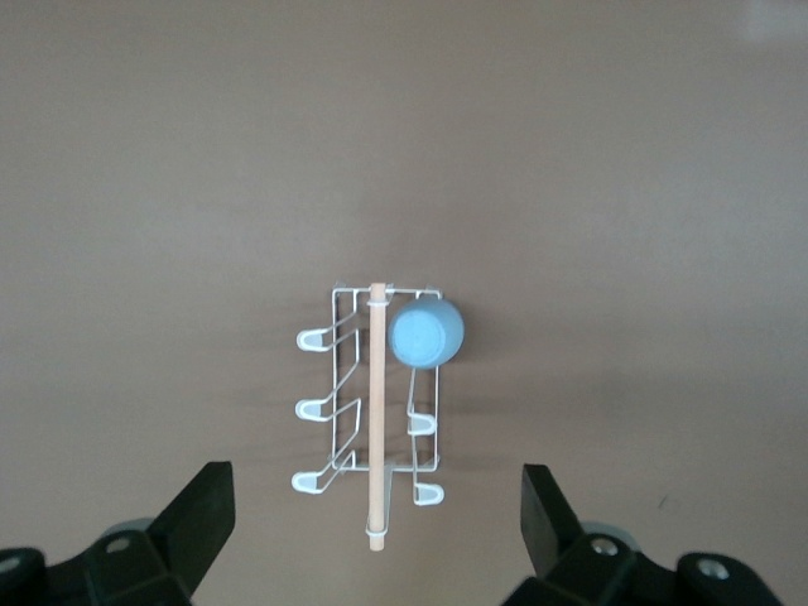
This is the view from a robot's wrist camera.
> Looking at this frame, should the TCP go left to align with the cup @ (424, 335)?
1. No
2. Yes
1
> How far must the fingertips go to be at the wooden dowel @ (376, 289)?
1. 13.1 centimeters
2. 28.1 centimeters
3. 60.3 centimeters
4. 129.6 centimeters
2
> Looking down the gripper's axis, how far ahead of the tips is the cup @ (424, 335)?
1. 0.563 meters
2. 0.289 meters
2
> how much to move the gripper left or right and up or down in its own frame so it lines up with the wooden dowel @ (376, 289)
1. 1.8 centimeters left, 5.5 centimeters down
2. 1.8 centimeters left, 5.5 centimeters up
2
